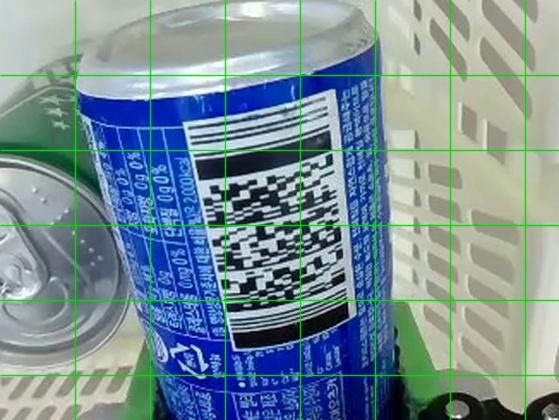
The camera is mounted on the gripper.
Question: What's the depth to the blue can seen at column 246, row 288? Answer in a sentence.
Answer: The depth of the blue can seen at column 246, row 288 is 10 cm.

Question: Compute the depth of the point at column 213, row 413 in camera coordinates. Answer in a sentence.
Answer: In this image, the depth of the point at column 213, row 413 is roughly 11 cm.

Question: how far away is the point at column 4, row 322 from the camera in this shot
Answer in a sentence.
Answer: The scene depth at the point at column 4, row 322 is 13 cm.

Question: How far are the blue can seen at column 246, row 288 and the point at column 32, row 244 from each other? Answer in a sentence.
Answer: The distance of the blue can seen at column 246, row 288 from the point at column 32, row 244 is about 5 cm.

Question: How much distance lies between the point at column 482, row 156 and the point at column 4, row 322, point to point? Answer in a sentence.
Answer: Going straight from the point at column 482, row 156 to the point at column 4, row 322 covers 13 cm.

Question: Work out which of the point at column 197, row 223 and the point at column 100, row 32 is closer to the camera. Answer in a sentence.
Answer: The point at column 197, row 223 and the point at column 100, row 32 differ in depth, and the closer of them is the point at column 197, row 223.

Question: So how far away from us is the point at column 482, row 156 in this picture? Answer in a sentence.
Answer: The distance between the camera and the point at column 482, row 156 comes out to 17 cm.

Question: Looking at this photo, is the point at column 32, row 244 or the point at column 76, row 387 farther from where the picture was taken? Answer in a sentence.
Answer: Given the point at column 32, row 244 and the point at column 76, row 387, the farther one from the lens is the point at column 76, row 387.

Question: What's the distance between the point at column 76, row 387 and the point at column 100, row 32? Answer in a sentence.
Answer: The point at column 76, row 387 and the point at column 100, row 32 are 16 cm apart.

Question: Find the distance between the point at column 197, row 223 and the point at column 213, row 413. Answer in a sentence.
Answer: From the point at column 197, row 223 to the point at column 213, row 413 it is 4 cm.

